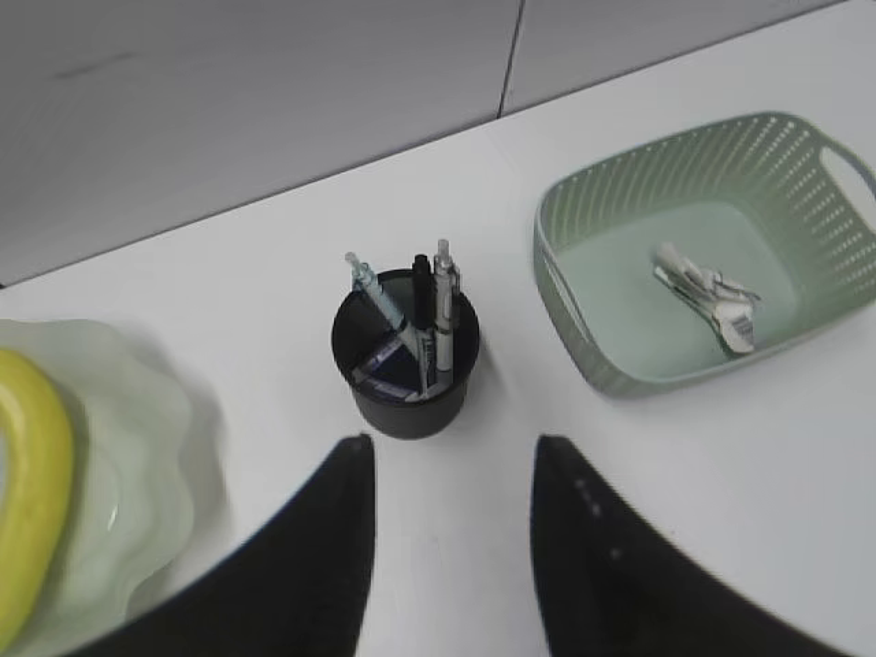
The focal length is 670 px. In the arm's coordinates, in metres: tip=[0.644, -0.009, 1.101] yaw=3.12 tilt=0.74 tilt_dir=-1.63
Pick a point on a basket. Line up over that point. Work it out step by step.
Basket: pixel (821, 178)
Spot straight below the gripper: (425, 542)
Gap right in the image: about 0.256 m
Gap up in the image: about 0.228 m
Image right, in the arm's axes = (cos(yaw), sin(yaw)) = (cos(3.12), sin(3.12)) = (-1.000, 0.022)
Image up, in the arm's axes = (-sin(yaw), cos(yaw)) = (-0.022, -1.000)
Move = gap right * image right + gap up * image up = 0.256 * (-1.000, 0.022) + 0.228 * (-0.022, -1.000) = (-0.261, -0.222) m
New position = tip + move = (0.644, -0.009) + (-0.261, -0.222) = (0.383, -0.231) m
Distance to move = sqrt((-0.261)^2 + (-0.222)^2) = 0.343 m
Lined up before the move (within 0.02 m)? 0.343 >= 0.02, so no
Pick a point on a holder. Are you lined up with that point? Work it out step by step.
Holder: pixel (407, 409)
Spot straight below the gripper: (425, 542)
Gap right in the image: about -0.012 m
Gap up in the image: about 0.065 m
Image right, in the arm's axes = (cos(yaw), sin(yaw)) = (cos(3.12), sin(3.12)) = (-1.000, 0.022)
Image up, in the arm's axes = (-sin(yaw), cos(yaw)) = (-0.022, -1.000)
Move = gap right * image right + gap up * image up = -0.012 * (-1.000, 0.022) + 0.065 * (-0.022, -1.000) = (0.011, -0.065) m
New position = tip + move = (0.644, -0.009) + (0.011, -0.065) = (0.655, -0.074) m
Distance to move = sqrt(0.011^2 + (-0.065)^2) = 0.066 m
Lined up (within 0.02 m)? 0.066 >= 0.02, so no
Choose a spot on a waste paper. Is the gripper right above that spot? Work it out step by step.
Waste paper: pixel (705, 288)
Spot straight below the gripper: (425, 542)
Gap right in the image: about 0.193 m
Gap up in the image: about 0.170 m
Image right, in the arm's axes = (cos(yaw), sin(yaw)) = (cos(3.12), sin(3.12)) = (-1.000, 0.022)
Image up, in the arm's axes = (-sin(yaw), cos(yaw)) = (-0.022, -1.000)
Move = gap right * image right + gap up * image up = 0.193 * (-1.000, 0.022) + 0.170 * (-0.022, -1.000) = (-0.197, -0.166) m
New position = tip + move = (0.644, -0.009) + (-0.197, -0.166) = (0.447, -0.175) m
Distance to move = sqrt((-0.197)^2 + (-0.166)^2) = 0.258 m
Lined up (within 0.02 m)? 0.258 >= 0.02, so no
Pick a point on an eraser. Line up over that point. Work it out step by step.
Eraser: pixel (390, 370)
Spot straight below the gripper: (425, 542)
Gap right in the image: about -0.023 m
Gap up in the image: about 0.092 m
Image right, in the arm's axes = (cos(yaw), sin(yaw)) = (cos(3.12), sin(3.12)) = (-1.000, 0.022)
Image up, in the arm's axes = (-sin(yaw), cos(yaw)) = (-0.022, -1.000)
Move = gap right * image right + gap up * image up = -0.023 * (-1.000, 0.022) + 0.092 * (-0.022, -1.000) = (0.021, -0.093) m
New position = tip + move = (0.644, -0.009) + (0.021, -0.093) = (0.665, -0.102) m
Distance to move = sqrt(0.021^2 + (-0.093)^2) = 0.095 m
Lined up before the move (within 0.02 m)? 0.095 >= 0.02, so no
